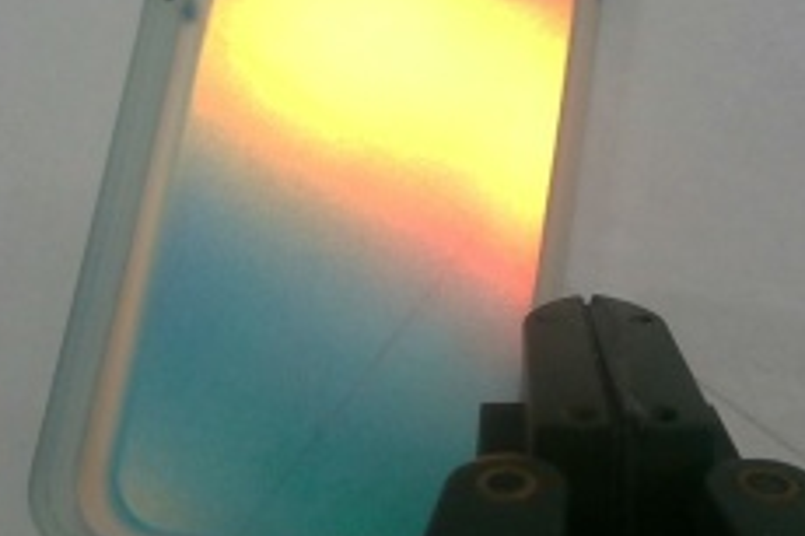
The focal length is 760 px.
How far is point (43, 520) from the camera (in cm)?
12.3
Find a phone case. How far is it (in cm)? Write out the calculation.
Position in the image: (330, 211)
Endpoints: (106, 178), (542, 283)
Size in pixels = sqrt((542 - 106)^2 + (283 - 178)^2) = 448 px
Actual size ≈ 7.8 cm
Distance from the camera = focal length * actual size / size in pixels = 760 * 7.8 / 448 = 13.2 cm
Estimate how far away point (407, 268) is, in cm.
12.2
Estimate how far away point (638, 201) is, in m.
0.120
